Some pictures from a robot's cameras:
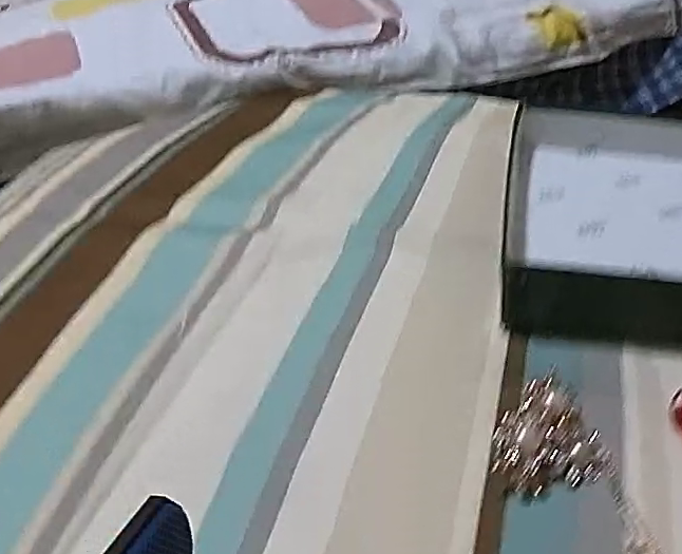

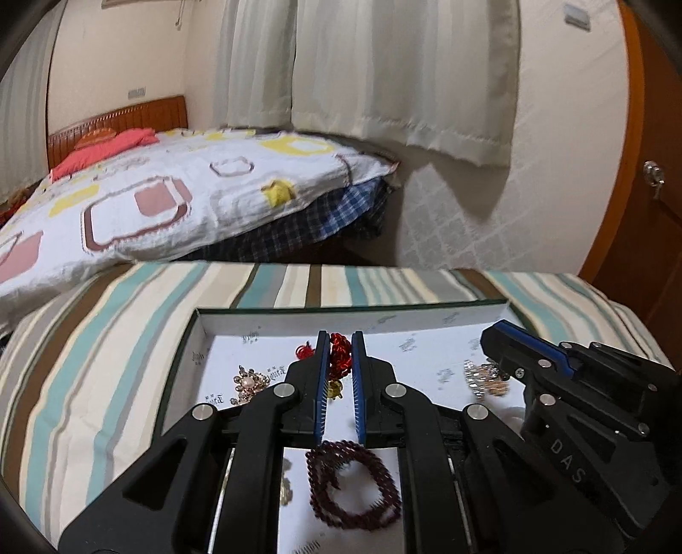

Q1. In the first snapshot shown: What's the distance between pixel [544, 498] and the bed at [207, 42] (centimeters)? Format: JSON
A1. {"estimate_cm": 60.2}

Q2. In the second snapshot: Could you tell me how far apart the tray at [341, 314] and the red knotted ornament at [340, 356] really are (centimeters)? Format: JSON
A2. {"estimate_cm": 11.2}

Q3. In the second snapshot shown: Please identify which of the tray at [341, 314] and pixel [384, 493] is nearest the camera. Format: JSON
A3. {"estimate": "pixel [384, 493]"}

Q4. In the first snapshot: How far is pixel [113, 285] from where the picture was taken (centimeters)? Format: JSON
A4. {"estimate_cm": 34.0}

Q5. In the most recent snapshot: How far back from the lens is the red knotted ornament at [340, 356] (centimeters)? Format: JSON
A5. {"estimate_cm": 12.1}

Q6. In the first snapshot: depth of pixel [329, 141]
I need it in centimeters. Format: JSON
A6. {"estimate_cm": 46.7}

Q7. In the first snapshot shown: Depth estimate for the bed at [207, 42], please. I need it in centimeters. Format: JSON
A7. {"estimate_cm": 66.1}

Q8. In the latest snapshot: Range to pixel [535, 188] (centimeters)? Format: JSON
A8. {"estimate_cm": 58.3}

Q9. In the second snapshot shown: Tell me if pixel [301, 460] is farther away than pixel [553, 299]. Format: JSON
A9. {"estimate": false}

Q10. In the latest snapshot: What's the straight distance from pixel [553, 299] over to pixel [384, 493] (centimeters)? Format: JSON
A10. {"estimate_cm": 40.3}

